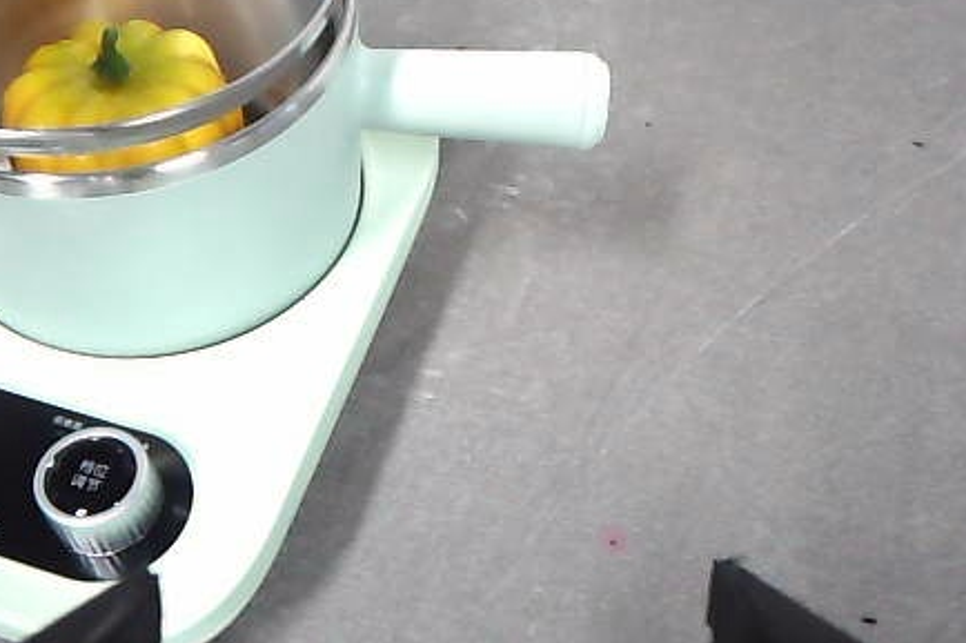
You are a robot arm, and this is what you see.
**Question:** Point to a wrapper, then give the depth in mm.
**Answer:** I can't spot any wrapper.

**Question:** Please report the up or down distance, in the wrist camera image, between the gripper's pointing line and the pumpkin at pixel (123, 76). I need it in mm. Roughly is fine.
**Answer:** I'd say 38 millimetres up.

